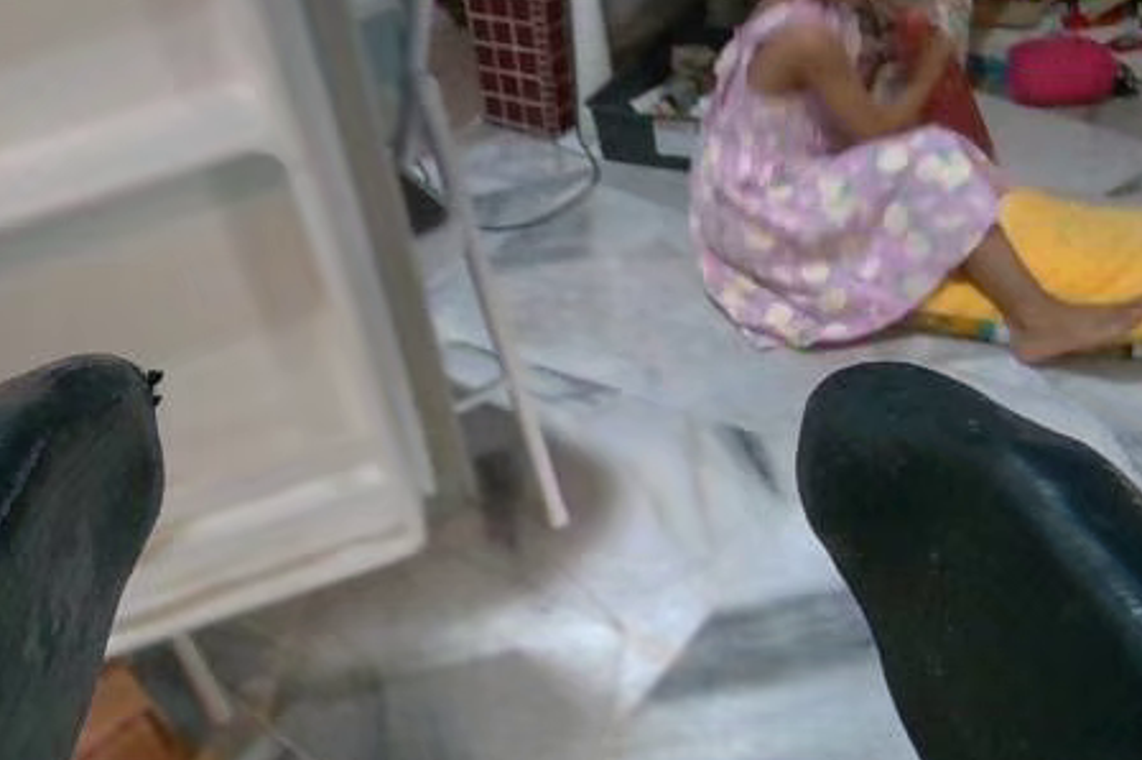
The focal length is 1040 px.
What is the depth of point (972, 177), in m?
1.14
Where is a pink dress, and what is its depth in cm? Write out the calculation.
Pixel: (822, 241)
Edge pixels: (717, 87), (918, 304)
Apparent size = √((918 − 717)² + (304 − 87)²) = 296 px
Real size ≈ 36.4 cm
Depth = focal length × real size / apparent size = 1040 × 36.4 / 296 = 127.9 cm
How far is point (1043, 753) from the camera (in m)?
0.07
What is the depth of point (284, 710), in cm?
99.8
